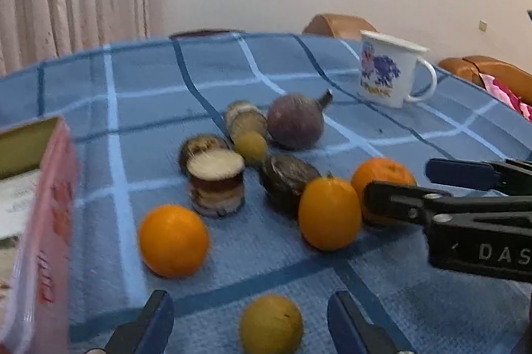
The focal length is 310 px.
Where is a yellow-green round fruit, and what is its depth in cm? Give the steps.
Location: (271, 325)
Endpoints: (239, 331), (303, 331)
Apparent span = 303 - 239 = 64 px
Actual span: about 2.4 cm
Distance from the camera = focal length * actual span / apparent span = 310 * 2.4 / 64 = 11.6 cm
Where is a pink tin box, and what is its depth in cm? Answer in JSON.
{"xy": [32, 338], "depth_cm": 8.2}
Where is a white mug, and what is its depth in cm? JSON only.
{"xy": [388, 58], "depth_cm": 33.2}
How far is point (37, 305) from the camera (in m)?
0.095
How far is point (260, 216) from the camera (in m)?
0.190
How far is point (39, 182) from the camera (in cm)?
13.2
